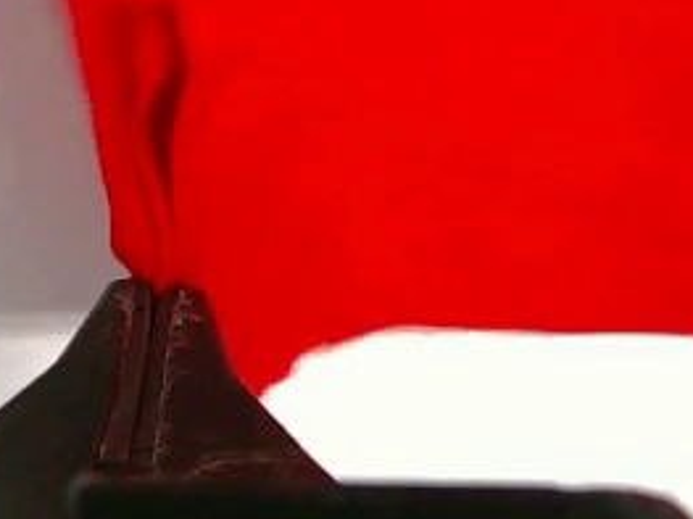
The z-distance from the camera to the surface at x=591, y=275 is 30.5 cm.
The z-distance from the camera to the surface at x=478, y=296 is 28.8 cm.
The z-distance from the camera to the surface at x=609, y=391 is 33.2 cm.
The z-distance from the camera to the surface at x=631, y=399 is 33.9 cm.
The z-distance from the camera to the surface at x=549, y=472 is 33.5 cm.
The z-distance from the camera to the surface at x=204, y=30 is 22.2 cm.
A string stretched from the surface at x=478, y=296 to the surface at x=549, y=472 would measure 7.8 cm.
